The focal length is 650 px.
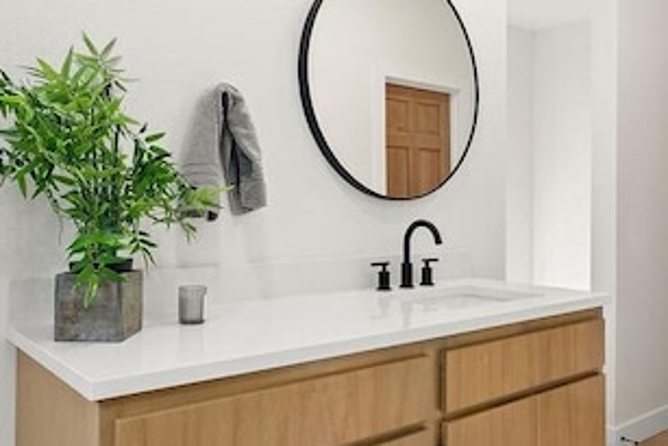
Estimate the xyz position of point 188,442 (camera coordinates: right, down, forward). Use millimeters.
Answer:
(-231, 347, 1031)

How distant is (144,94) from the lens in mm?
1554

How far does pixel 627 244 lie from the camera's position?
3.05 meters

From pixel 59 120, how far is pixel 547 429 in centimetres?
135

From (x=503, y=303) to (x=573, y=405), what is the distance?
0.32 metres

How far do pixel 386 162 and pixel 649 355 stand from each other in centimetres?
202

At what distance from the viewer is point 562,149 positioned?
14.7ft

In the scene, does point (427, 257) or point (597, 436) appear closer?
point (597, 436)

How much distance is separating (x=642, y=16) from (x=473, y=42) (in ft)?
4.34

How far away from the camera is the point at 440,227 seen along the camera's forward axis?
2.24 metres

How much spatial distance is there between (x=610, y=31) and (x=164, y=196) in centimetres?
248

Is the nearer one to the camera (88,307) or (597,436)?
(88,307)

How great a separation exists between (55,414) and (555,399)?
3.90 feet

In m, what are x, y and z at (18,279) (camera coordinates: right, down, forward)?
(-0.68, 0.12, 1.38)

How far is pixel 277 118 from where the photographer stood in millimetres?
1794

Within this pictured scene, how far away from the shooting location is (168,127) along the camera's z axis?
5.22 feet

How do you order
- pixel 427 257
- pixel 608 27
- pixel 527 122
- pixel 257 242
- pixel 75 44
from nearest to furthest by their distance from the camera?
pixel 75 44, pixel 257 242, pixel 427 257, pixel 608 27, pixel 527 122

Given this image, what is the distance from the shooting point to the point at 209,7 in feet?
5.45

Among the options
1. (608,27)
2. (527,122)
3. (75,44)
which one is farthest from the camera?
(527,122)

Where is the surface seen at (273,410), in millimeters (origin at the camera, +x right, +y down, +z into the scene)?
(-105, 323, 1124)

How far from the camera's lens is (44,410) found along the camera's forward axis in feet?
3.91

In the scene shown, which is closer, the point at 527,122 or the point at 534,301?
the point at 534,301

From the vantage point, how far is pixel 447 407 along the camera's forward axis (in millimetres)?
1413
